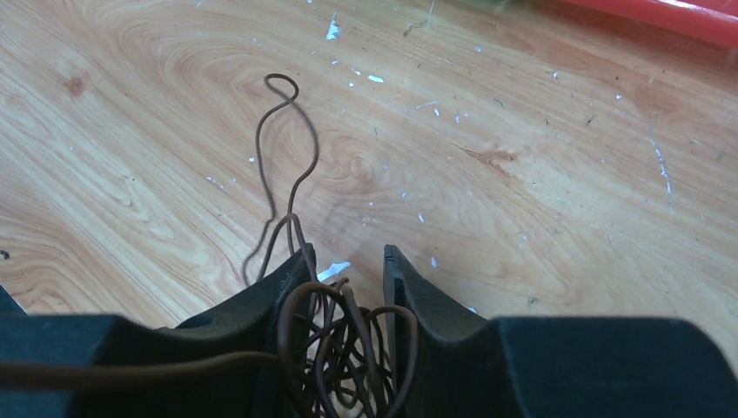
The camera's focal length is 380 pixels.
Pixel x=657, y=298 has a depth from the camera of 0.148 m.
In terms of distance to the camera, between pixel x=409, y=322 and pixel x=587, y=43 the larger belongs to pixel x=587, y=43.
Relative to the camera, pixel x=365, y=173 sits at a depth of 0.186 m.
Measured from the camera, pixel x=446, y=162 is 0.179 m away.
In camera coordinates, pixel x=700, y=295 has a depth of 0.146 m.
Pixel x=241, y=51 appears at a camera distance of 0.221 m.
